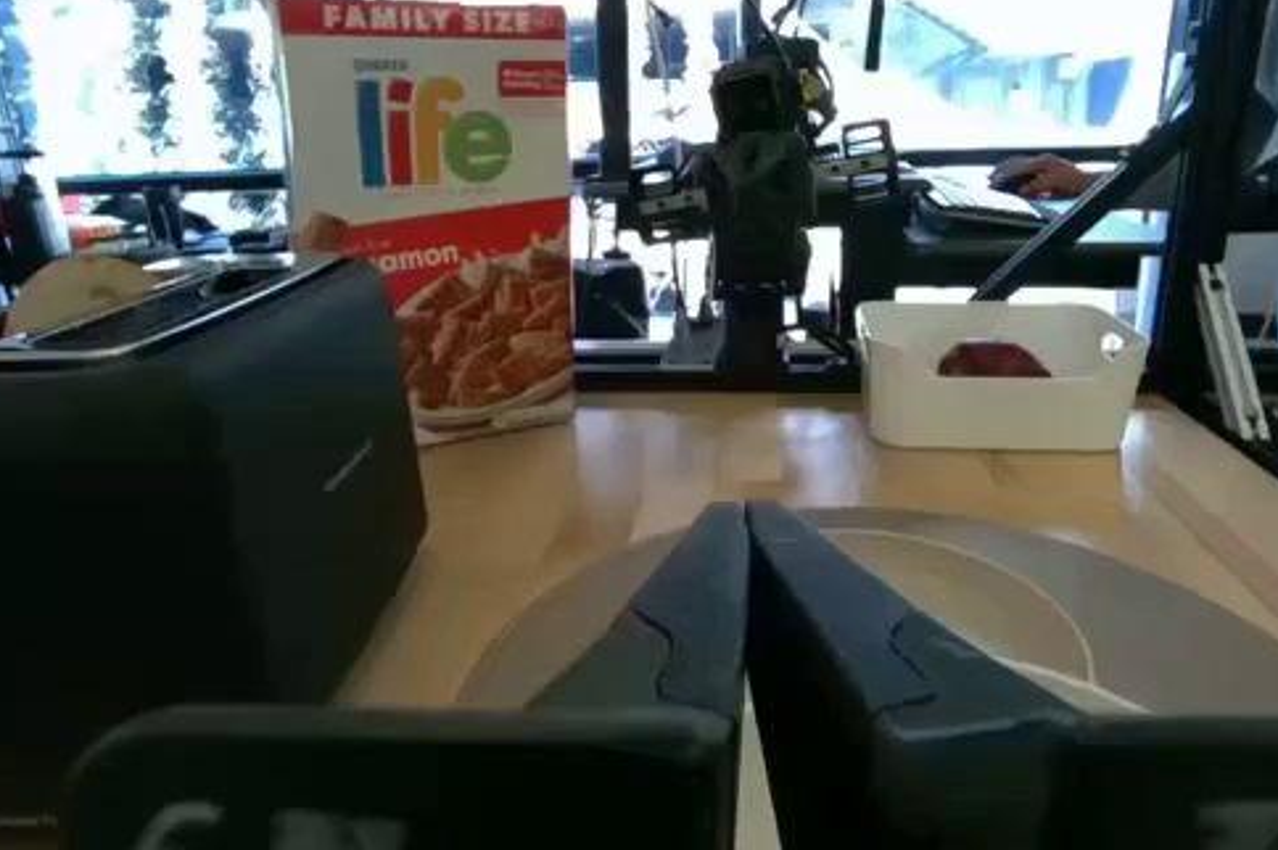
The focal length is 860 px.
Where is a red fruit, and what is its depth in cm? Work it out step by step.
Location: (980, 360)
Edge pixels: (943, 357), (1033, 357)
Size in pixels = 1033 - 943 = 90 px
Real size ≈ 6.5 cm
Distance from the camera = focal length * real size / size in pixels = 860 * 6.5 / 90 = 62.1 cm
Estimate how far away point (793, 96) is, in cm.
62.2
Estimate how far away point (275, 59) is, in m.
0.530
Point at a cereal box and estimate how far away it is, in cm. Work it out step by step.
Location: (423, 83)
Edge pixels: (418, 5), (431, 443)
Size in pixels = sqrt((431 - 418)^2 + (443 - 5)^2) = 438 px
Real size ≈ 31.0 cm
Distance from the camera = focal length * real size / size in pixels = 860 * 31.0 / 438 = 60.9 cm
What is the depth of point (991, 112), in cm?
324.6
